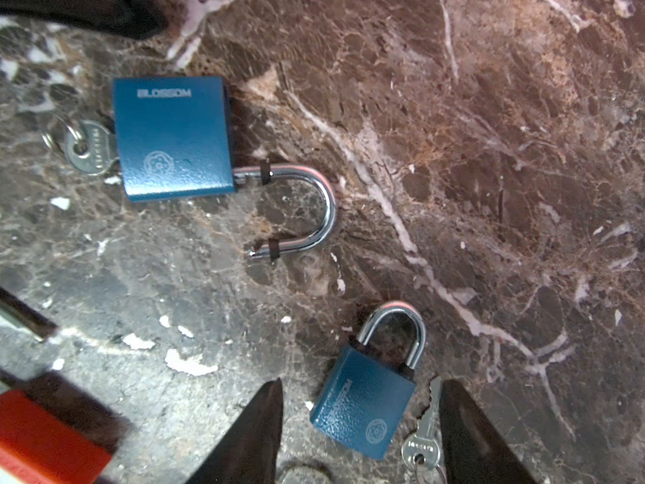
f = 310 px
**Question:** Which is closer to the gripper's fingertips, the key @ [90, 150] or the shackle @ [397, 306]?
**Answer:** shackle

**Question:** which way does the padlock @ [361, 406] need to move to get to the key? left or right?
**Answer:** left

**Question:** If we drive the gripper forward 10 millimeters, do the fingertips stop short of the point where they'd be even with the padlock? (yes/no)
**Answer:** Yes

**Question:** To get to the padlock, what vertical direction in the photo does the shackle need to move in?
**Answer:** down

